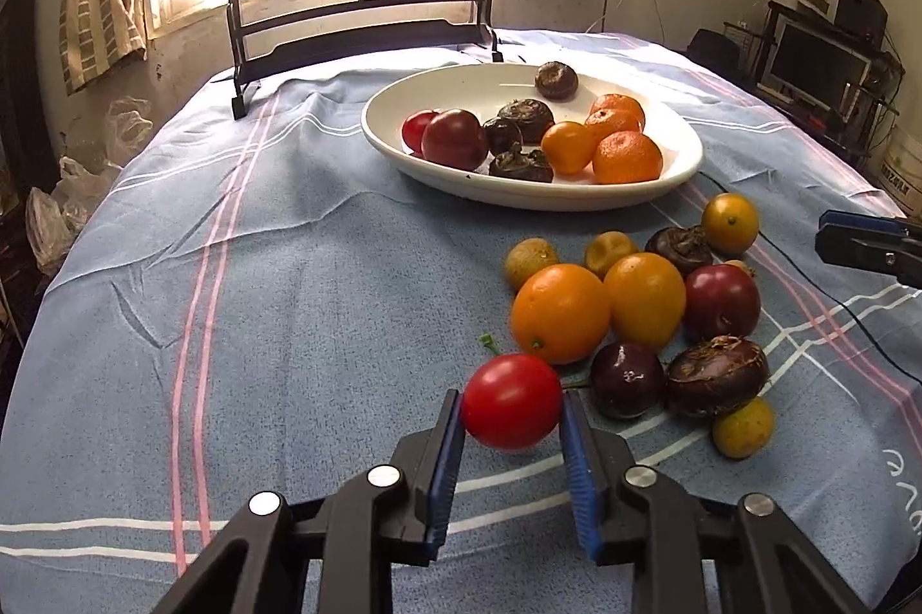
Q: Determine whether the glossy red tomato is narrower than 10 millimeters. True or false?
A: False.
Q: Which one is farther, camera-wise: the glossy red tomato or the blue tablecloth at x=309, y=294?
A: The blue tablecloth.
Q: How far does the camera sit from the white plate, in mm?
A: 193 millimeters.
